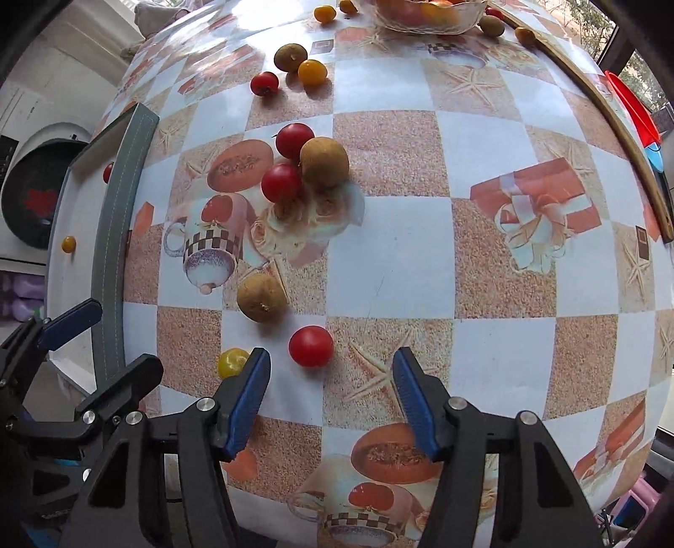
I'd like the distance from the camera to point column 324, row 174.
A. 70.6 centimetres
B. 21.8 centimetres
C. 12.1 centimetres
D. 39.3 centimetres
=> C.
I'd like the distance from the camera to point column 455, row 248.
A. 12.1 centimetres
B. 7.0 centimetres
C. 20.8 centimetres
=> A.
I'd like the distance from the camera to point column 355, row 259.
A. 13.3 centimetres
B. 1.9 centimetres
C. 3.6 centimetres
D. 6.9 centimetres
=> A.
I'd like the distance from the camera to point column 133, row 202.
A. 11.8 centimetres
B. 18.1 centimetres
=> B.
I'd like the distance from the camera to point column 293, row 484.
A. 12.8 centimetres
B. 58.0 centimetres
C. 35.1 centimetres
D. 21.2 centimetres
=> A.
